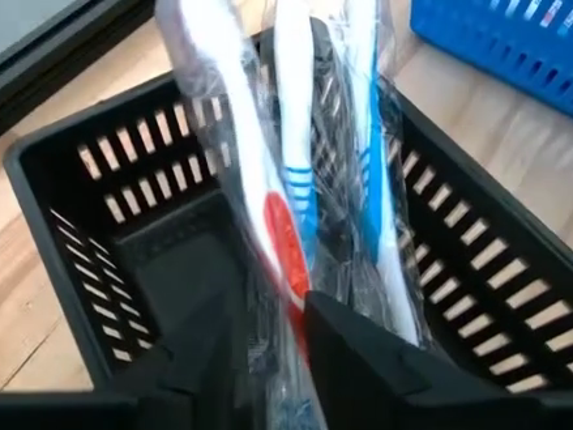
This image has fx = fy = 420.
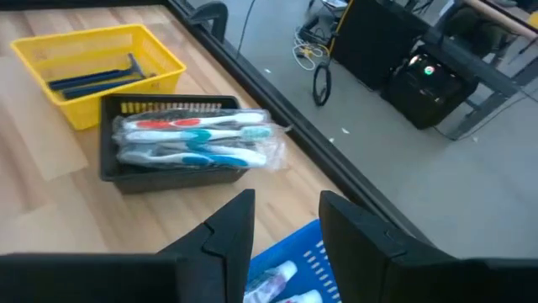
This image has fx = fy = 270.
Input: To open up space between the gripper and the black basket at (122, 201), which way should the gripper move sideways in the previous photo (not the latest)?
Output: right
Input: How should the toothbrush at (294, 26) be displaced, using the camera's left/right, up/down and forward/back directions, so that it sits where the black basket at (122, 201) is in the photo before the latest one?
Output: left by 5.9 cm, then down by 5.1 cm, then forward by 2.7 cm
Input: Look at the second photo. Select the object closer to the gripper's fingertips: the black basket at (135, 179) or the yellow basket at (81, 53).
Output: the black basket
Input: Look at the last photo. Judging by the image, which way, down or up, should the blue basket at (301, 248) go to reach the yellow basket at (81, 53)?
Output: up
